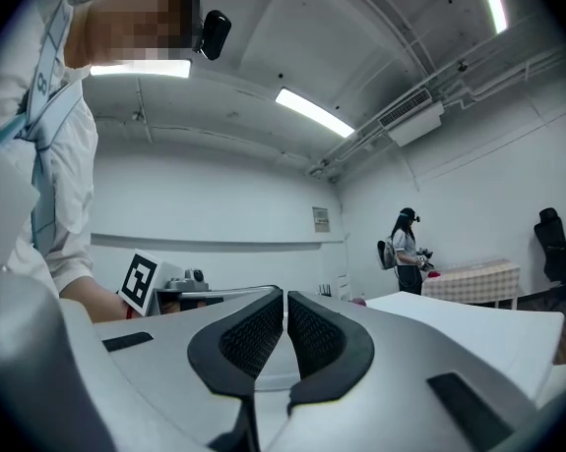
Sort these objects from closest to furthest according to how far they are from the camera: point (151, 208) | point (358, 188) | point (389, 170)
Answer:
point (151, 208), point (389, 170), point (358, 188)

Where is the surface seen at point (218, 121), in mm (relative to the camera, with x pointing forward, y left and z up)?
(1982, 1063, 1681)

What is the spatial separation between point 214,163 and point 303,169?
1880 millimetres

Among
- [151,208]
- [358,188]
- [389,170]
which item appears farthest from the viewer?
[358,188]

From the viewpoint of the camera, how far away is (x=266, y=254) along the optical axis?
2.489 meters

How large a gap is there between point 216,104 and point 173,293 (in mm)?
2563

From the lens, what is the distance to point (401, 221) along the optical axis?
1.567 m

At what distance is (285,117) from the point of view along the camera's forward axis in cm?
205.4

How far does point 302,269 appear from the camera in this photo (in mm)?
2748

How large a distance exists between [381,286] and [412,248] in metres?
1.444

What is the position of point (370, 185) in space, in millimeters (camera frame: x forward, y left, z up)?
(2761, -1824, 836)

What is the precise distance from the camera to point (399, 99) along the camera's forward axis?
4.078 feet

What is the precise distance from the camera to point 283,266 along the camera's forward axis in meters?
2.582

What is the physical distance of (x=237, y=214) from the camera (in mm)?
2330

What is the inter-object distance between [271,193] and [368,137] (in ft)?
6.863

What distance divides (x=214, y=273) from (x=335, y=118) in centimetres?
271.1

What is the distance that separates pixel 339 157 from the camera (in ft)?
8.806

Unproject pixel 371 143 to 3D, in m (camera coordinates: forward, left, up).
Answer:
(2.453, -1.768, 1.623)

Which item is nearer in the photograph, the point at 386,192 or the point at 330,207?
the point at 386,192

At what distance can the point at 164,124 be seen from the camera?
1.583 m

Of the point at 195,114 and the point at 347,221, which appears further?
the point at 347,221

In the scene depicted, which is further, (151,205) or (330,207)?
(330,207)

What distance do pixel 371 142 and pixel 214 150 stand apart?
3016 mm
